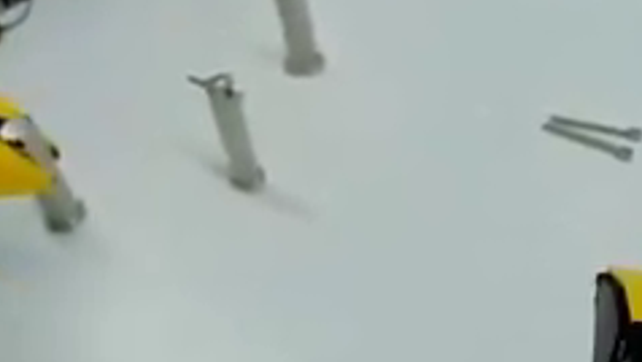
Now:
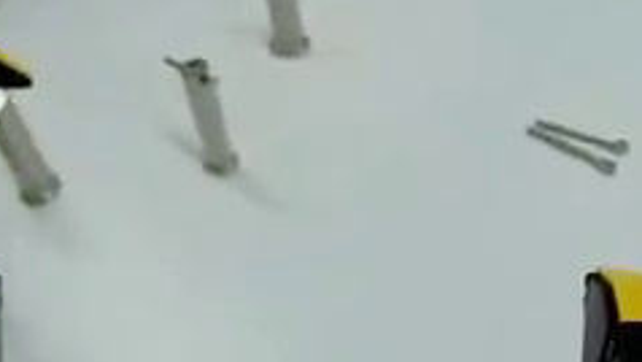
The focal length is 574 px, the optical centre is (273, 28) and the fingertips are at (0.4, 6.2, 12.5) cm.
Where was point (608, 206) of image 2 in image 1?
[623, 194]
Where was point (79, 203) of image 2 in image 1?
[108, 226]
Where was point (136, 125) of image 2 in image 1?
[162, 145]
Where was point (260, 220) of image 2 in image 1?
[284, 233]
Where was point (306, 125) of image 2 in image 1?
[325, 138]
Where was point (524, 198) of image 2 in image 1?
[543, 190]
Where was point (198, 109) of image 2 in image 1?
[223, 124]
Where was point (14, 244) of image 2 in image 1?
[42, 269]
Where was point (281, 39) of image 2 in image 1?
[296, 57]
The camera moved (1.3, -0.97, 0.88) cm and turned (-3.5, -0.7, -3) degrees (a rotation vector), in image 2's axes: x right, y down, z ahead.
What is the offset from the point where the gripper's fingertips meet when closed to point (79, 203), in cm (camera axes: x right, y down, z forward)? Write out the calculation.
In image 1: (108, 226)
Lens distortion: noticeable, but triangulation still works here
Without the rotation = (108, 226) rotated by (3.5, 0.7, 3) degrees = (110, 178)
Parallax in x = 110 - 79 = 31 px
Pixels from centre = 110 - 273 = -163 px
Depth = (focal length × move right - pixels from centre × move ahead) / parallax = (574 × 1.3 - (-163) × 0.88) / 31 = (746.2 - (-143.44)) / 31 = 889.64 / 31 = 28.7 cm
Right of the camera ≈ -10.5 cm
Down from the camera ≈ 9.4 cm
Offset = (right, down, depth) - fingertips = (-10.5, 9.4, 28.7) - (0.4, 6.2, 12.5) = (-10.9, 3.2, 16.2) cm
Would closing now pinch that exact spot? no
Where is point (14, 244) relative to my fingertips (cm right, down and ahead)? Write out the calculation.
In image 1: (42, 269)
Lens distortion: too large to triangulate
Depth ≈ 25.9 cm
Right of the camera ≈ -13.3 cm
Down from the camera ≈ 11.1 cm
Offset = (right, down, depth) - fingertips = (-13.3, 11.1, 25.9) - (0.4, 6.2, 12.5) = (-13.7, 4.9, 13.4) cm
Would closing now pinch that exact spot? no
